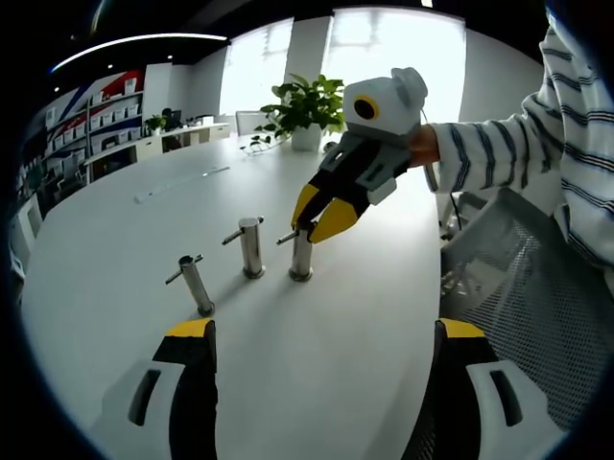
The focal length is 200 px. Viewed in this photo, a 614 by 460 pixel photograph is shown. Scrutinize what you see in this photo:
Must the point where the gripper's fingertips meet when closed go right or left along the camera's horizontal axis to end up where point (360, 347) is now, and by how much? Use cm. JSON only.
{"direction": "right", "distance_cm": 3.3}

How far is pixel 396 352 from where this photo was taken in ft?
0.496

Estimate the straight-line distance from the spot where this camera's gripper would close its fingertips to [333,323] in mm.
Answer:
66

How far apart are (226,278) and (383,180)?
19.2cm

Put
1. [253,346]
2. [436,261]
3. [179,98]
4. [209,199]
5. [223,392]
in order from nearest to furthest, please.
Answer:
[223,392] < [253,346] < [436,261] < [209,199] < [179,98]

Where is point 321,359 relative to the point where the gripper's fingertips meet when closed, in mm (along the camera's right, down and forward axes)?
(-1, 48, 27)

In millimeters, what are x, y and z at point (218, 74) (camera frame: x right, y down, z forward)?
(-2179, -3405, 2896)

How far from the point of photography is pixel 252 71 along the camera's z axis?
2.612 metres

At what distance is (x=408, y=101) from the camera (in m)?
0.145

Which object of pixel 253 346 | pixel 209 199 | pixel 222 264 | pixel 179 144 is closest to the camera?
pixel 253 346

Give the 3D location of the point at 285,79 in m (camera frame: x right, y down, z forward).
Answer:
(-0.504, -2.272, 2.311)

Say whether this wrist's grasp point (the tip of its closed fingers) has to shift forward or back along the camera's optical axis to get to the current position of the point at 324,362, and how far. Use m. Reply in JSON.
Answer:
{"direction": "forward", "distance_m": 0.025}

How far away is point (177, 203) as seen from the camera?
0.327 m

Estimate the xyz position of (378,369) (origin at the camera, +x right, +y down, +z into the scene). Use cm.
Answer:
(5.0, 11.7, 13.7)

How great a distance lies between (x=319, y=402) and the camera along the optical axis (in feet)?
0.359

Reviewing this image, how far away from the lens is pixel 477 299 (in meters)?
0.184

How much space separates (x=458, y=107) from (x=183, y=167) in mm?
2495

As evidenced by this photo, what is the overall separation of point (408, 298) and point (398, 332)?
5.1 centimetres

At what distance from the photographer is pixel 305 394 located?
0.115 m

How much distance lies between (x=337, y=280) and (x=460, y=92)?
251.4 centimetres

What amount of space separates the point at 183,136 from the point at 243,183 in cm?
386.3

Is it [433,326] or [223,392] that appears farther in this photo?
[433,326]

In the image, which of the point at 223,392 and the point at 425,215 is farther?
the point at 425,215

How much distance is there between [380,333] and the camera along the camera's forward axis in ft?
0.555

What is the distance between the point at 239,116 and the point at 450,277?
1770 mm

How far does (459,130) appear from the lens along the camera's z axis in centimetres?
18.7

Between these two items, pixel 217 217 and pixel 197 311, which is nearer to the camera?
pixel 197 311
